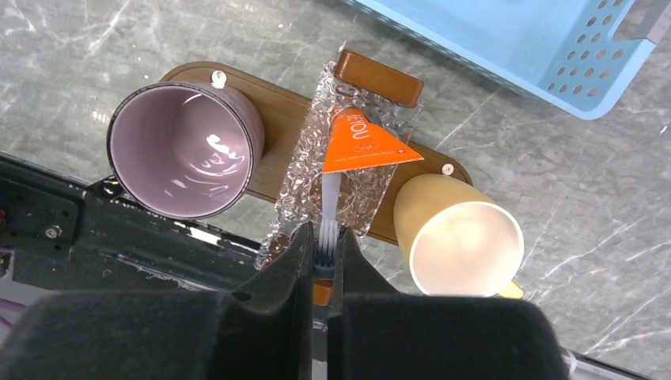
(1) How far away does the surface at (534, 53) sit from the point where this was shot in cm? No need to be exact. Don't use digits.
Solution: thirty-two centimetres
(2) I'm trying to tell which is farther from the camera, the surface at (381, 137) or the surface at (229, 185).
Solution: the surface at (229, 185)
(3) Report the depth value at the surface at (205, 114). I need it in cm. No need to be exact. Don't use digits.
Solution: twenty-eight centimetres
(4) Which is farther away in this picture, the surface at (450, 124) or the surface at (306, 164)?
Solution: the surface at (450, 124)
(5) please estimate depth for the surface at (407, 124)
I need it in cm. No need to be exact. Don't use digits.
Solution: twenty-five centimetres
(6) Based on this photo, what's the distance between the surface at (450, 124) and the surface at (407, 124) in cm? No need to be exact. Don't use digits.
Solution: eleven centimetres
(7) Between the surface at (306, 164) and the surface at (381, 137), how far is it in cm? No need to be exact. Don't use digits.
Solution: eight centimetres
